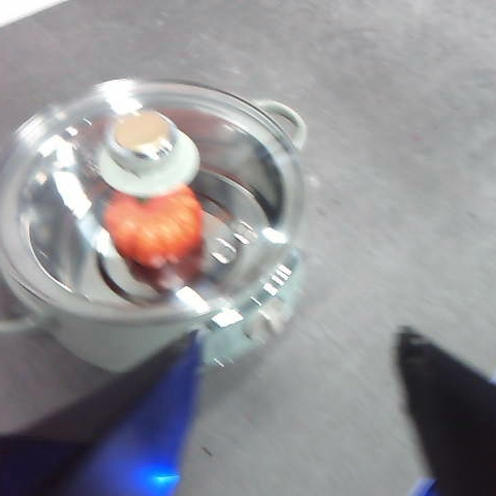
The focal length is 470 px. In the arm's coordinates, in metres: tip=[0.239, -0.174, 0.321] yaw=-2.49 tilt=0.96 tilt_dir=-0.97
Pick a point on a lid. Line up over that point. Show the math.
Lid: pixel (131, 142)
Spot straight below the gripper: (275, 494)
Gap right in the picture ≈ -0.108 m
Gap up in the picture ≈ 0.193 m
Picture right, in the arm's axes = (cos(yaw), sin(yaw)) = (cos(-2.49), sin(-2.49)) = (-0.795, -0.606)
Picture up, in the arm's axes = (-sin(yaw), cos(yaw)) = (0.606, -0.795)
Move = gap right × picture right + gap up × picture up = -0.108 × (-0.795, -0.606) + 0.193 × (0.606, -0.795) = (0.203, -0.088) m
Goal = tip + move = (0.239, -0.174) + (0.203, -0.088) = (0.442, -0.262) m
Distance to move = √(0.203² + (-0.088)²) = 0.221 m
Already lined up (within 0.02 m)? 0.221 ≥ 0.02, so no
